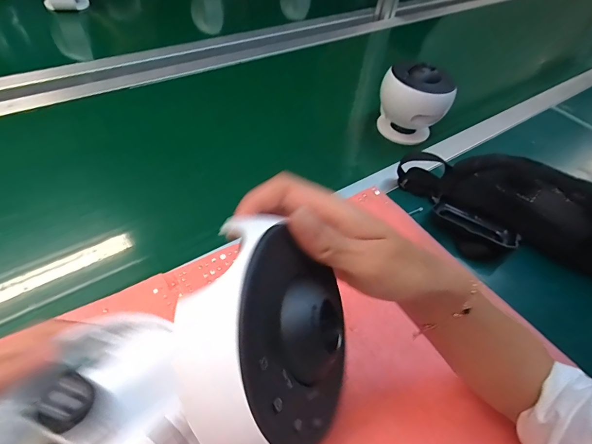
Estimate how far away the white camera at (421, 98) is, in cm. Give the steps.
Endpoints: (415, 62), (415, 145)
Physical size ≈ 14.2 cm
Size in the image = 145 − 62 = 83 px
Focal length ≈ 350 px
Depth = focal length × physical size ÷ size in the image = 350 × 14.2 ÷ 83 = 59.9 cm
